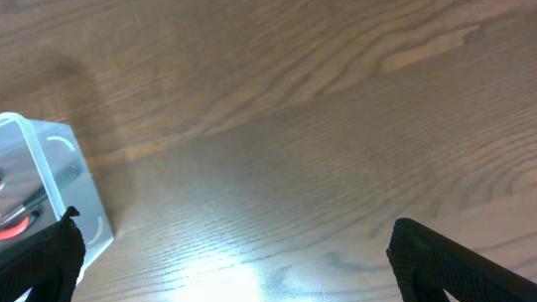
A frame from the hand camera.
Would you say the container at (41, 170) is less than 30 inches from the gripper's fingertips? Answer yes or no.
yes
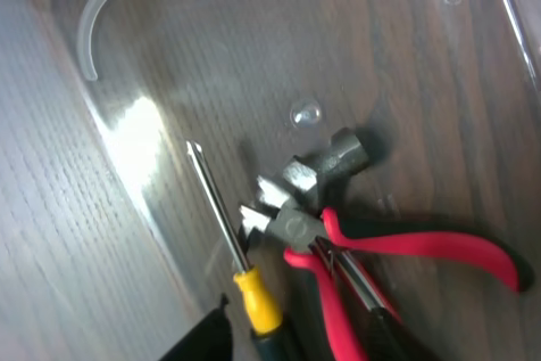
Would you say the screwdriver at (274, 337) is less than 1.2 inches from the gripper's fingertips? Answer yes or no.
no
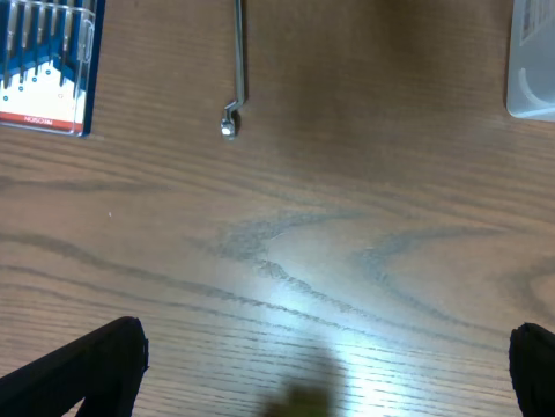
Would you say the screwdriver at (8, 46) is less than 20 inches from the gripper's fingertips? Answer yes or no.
yes
